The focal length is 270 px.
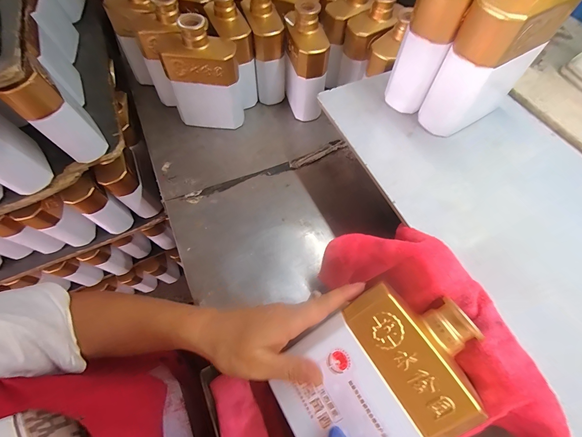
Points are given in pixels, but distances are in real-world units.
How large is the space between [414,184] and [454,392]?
27.7cm

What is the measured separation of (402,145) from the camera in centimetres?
37.5

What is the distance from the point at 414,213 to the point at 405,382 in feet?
0.88

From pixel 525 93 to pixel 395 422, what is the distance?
0.42 meters

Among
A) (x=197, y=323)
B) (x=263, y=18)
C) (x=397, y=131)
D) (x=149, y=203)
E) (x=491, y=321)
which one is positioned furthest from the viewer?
(x=149, y=203)

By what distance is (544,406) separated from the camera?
19.1 centimetres

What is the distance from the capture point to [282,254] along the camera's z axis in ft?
1.27

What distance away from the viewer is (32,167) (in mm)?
409

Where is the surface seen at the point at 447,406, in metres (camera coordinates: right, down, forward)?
(0.107, 0.129, 0.186)

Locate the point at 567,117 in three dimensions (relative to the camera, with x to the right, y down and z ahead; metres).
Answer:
(0.344, -0.126, 0.340)

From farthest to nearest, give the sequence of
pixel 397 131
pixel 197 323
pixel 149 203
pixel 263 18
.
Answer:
pixel 149 203
pixel 263 18
pixel 397 131
pixel 197 323

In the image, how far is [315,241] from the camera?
402mm

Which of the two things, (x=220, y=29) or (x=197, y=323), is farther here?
(x=220, y=29)

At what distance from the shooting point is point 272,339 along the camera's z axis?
0.23 m

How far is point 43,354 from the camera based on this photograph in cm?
25.3

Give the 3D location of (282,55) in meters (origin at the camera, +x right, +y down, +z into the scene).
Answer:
(-0.015, -0.271, 0.459)

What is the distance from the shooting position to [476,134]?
1.109 feet

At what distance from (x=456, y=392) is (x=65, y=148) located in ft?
1.82

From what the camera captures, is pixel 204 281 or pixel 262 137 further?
pixel 262 137

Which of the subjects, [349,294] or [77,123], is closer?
[349,294]

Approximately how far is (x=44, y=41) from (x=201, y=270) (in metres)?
0.52

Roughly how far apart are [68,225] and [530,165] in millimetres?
744

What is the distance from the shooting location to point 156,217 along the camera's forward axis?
592 mm
